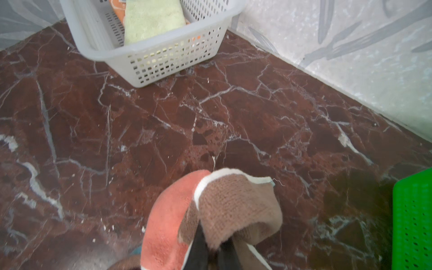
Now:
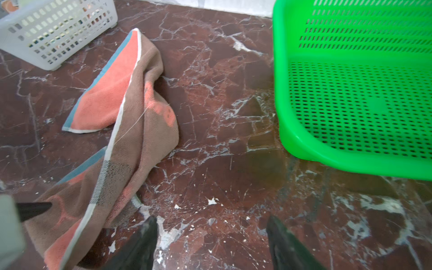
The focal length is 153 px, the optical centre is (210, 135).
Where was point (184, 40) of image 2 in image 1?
[283, 107]
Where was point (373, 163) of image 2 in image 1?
out of view
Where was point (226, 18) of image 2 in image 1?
[333, 97]
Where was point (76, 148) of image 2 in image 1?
[146, 198]
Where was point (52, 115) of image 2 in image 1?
[128, 143]
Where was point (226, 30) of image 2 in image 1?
[331, 114]
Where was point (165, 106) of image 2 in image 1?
hidden
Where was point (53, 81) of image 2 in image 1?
[137, 101]
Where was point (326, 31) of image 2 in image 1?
out of view
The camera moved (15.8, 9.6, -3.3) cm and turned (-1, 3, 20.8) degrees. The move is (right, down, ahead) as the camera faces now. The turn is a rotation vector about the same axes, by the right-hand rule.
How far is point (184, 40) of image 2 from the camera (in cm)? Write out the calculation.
In image 1: (283, 107)
Lens distortion: small, but non-square pixels can throw off triangulation
Depth: about 34.2 cm
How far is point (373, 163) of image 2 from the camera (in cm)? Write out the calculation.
In image 1: out of view, so can't triangulate
Depth: about 12.8 cm
